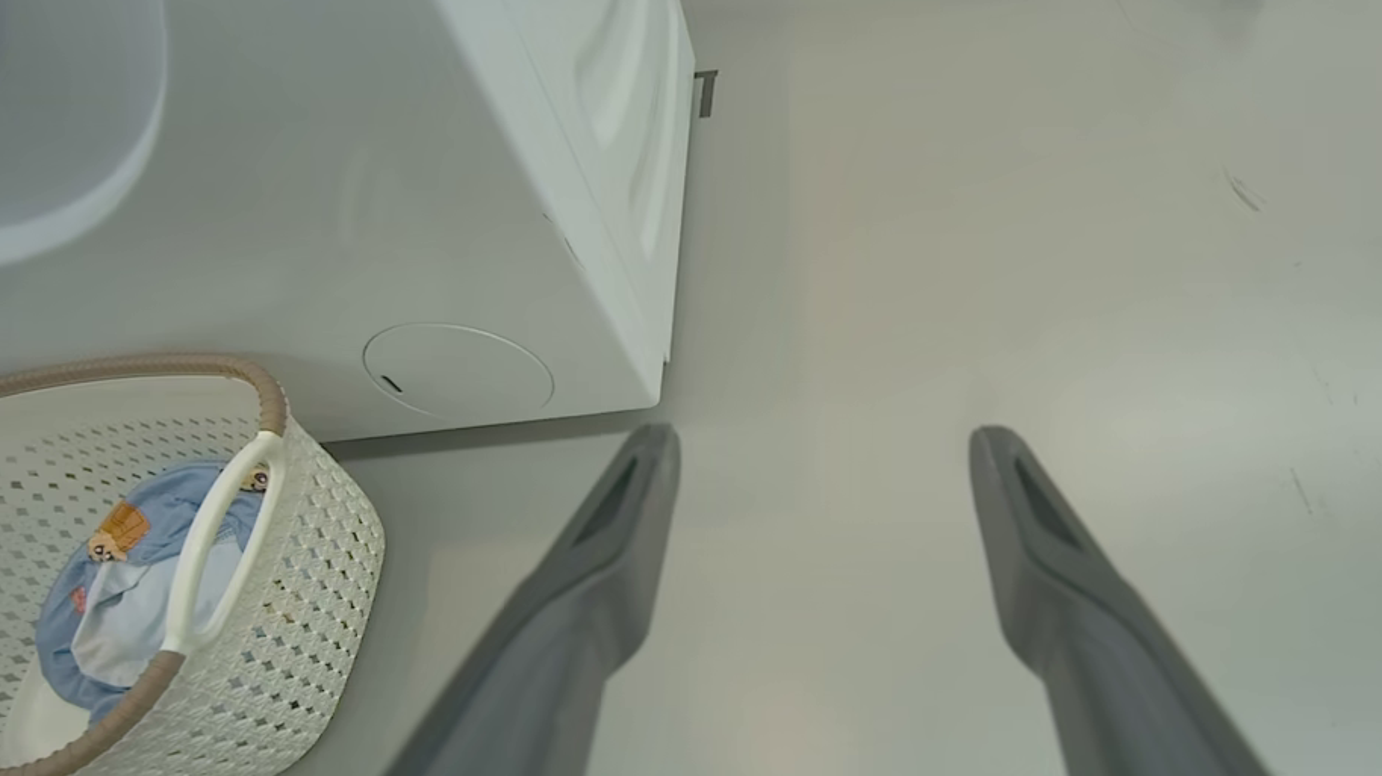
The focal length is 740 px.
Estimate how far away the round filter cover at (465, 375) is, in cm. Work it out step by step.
Physical size ≈ 10.8 cm
Edge pixels: (367, 346), (548, 401)
Apparent size = √((548 − 367)² + (401 − 346)²) = 189 px
Depth = focal length × physical size ÷ apparent size = 740 × 10.8 ÷ 189 = 42.3 cm
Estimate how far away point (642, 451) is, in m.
0.10
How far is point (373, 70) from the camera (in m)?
0.28
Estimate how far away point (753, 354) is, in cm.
54.5
